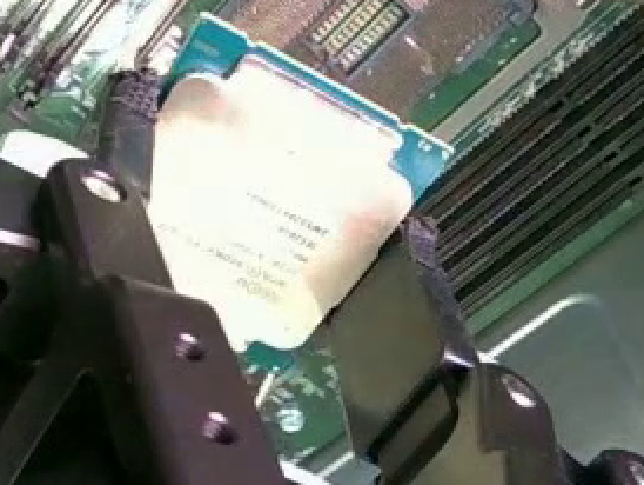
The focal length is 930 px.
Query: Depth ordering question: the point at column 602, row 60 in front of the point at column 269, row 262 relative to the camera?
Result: no
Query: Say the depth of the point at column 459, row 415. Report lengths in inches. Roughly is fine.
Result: 5 inches
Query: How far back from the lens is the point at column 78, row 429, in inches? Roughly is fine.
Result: 3 inches
